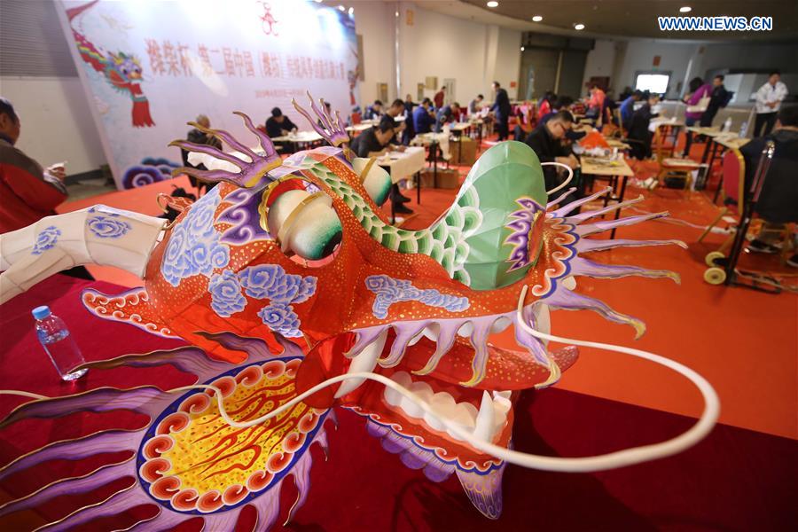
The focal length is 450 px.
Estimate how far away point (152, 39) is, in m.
5.748
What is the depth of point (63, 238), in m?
1.301
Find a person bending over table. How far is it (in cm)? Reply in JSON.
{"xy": [377, 149], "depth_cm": 476.1}
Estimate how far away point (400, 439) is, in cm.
162.1
